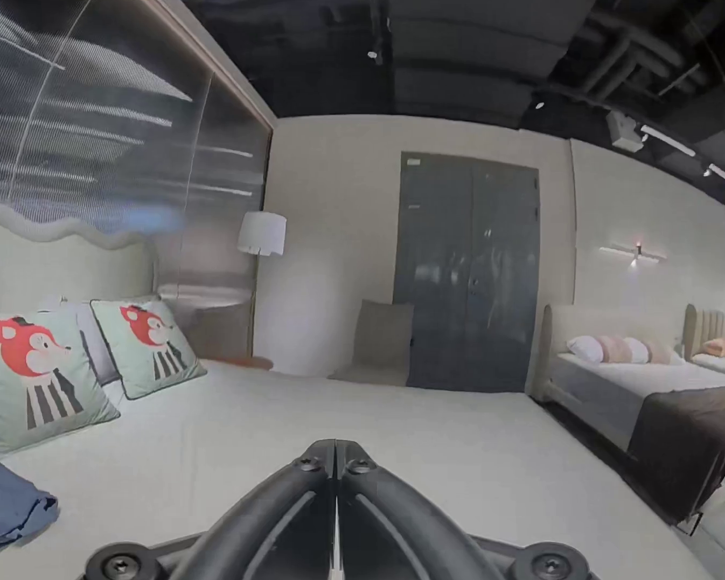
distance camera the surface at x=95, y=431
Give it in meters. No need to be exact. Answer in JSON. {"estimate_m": 0.54}
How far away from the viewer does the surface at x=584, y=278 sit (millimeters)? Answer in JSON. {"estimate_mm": 2667}
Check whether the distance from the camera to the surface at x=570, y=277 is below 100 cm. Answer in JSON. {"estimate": false}
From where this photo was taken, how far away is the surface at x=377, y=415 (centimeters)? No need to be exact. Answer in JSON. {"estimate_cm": 97}
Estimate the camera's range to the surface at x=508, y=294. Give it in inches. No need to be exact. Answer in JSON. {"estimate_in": 110}
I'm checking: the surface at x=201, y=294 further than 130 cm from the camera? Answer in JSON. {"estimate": true}
